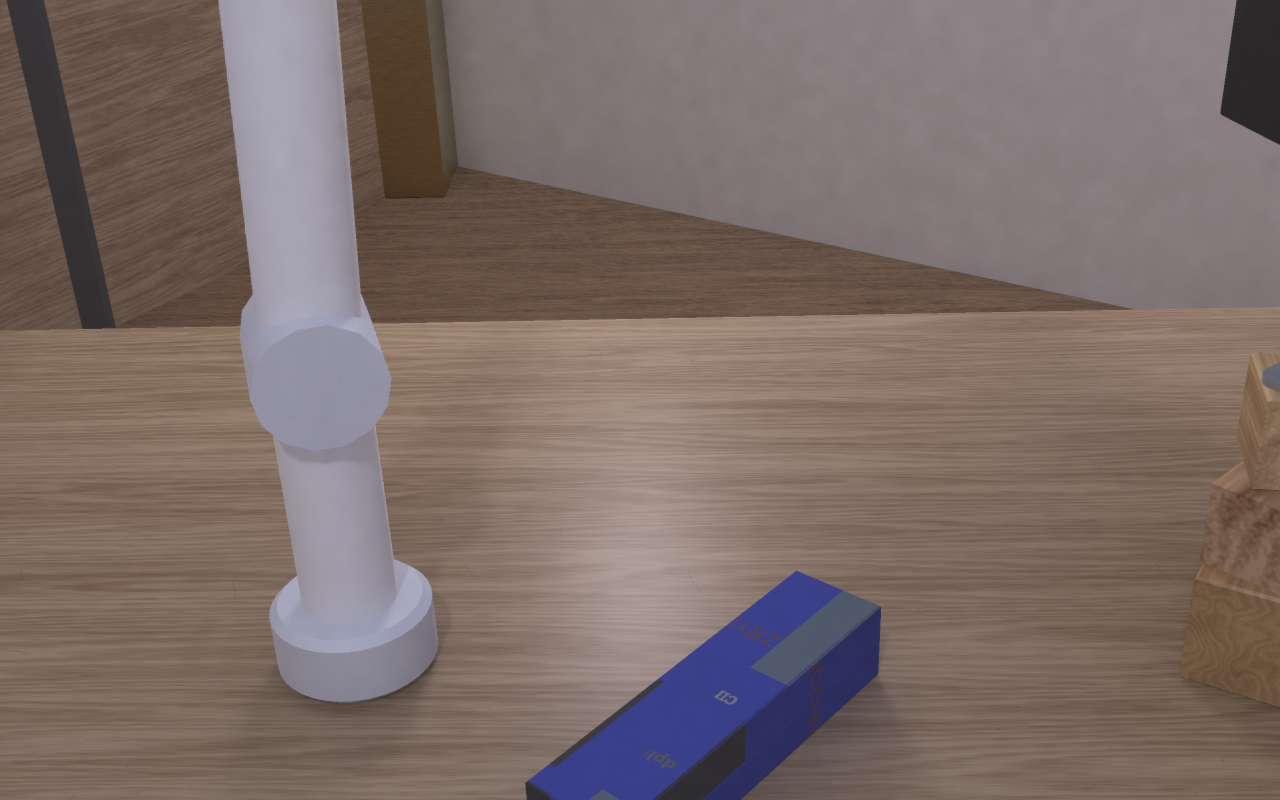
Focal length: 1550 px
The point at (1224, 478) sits 659 mm from the camera.
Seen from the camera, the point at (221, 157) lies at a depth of 3401 mm.
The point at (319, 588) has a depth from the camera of 683 mm.
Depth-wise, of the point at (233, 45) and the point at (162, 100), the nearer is the point at (233, 45).
